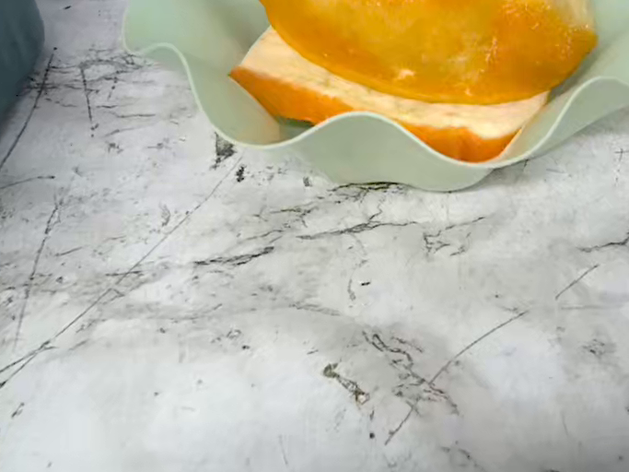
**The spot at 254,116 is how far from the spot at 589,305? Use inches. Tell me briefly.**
distance from the spot at 589,305 to the spot at 254,116 is roughly 5.4 inches

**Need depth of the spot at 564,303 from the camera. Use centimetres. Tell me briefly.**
Along the camera's viewing axis, the spot at 564,303 is 20.9 centimetres out.

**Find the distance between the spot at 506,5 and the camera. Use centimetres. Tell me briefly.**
The camera is separated from the spot at 506,5 by 22.1 centimetres.

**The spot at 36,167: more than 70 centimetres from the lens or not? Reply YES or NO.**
NO

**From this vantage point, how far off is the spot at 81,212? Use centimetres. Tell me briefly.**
The spot at 81,212 lies at roughly 27.8 centimetres from the camera.

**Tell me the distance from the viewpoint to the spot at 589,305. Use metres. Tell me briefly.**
The spot at 589,305 has a depth from the camera of 0.207 metres.

